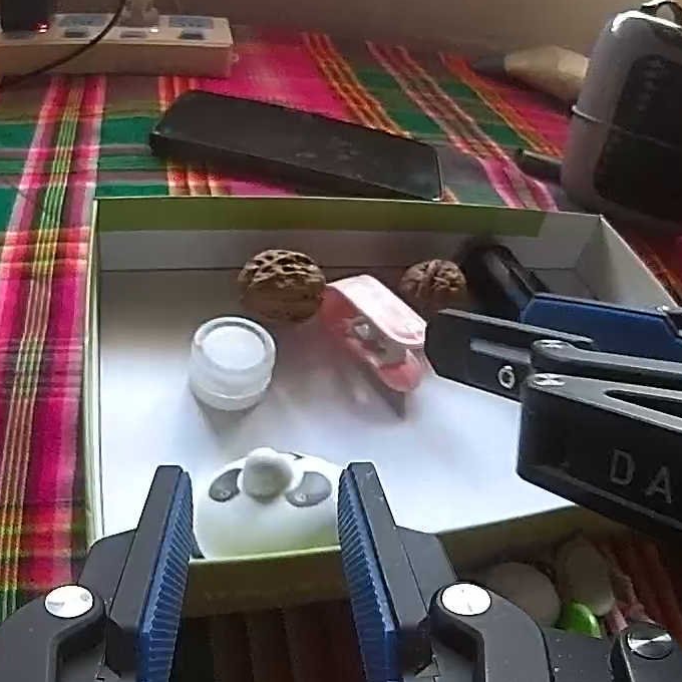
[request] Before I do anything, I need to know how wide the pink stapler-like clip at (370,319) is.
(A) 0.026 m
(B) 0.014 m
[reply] (A) 0.026 m
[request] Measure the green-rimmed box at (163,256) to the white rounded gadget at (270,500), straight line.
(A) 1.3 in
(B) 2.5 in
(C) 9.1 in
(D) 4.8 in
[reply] (D) 4.8 in
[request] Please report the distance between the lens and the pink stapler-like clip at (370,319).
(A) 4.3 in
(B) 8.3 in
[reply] (B) 8.3 in
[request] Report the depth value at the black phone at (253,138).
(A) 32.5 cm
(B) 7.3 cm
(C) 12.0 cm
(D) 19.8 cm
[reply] (A) 32.5 cm
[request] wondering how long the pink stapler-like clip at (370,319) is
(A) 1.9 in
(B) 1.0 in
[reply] (A) 1.9 in
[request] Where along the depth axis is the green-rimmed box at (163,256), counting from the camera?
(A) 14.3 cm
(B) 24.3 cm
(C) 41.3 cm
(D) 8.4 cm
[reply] (B) 24.3 cm
